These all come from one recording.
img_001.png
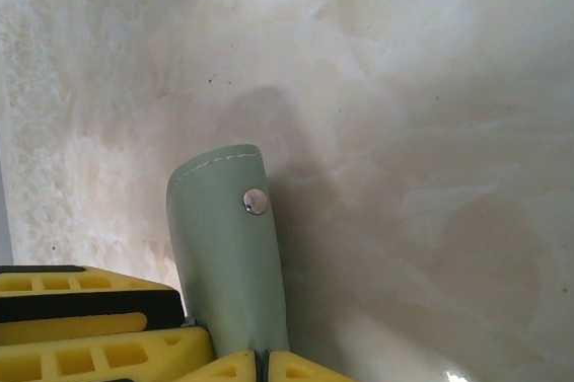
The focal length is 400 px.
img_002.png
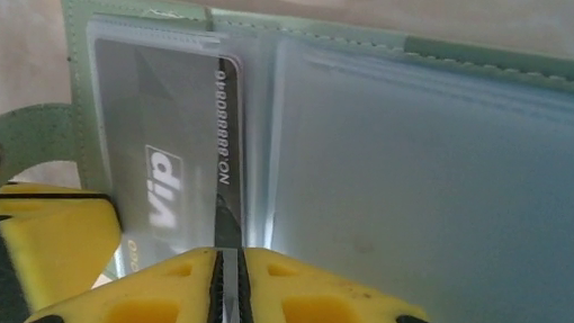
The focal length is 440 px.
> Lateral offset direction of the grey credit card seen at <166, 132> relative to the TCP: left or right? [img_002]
left
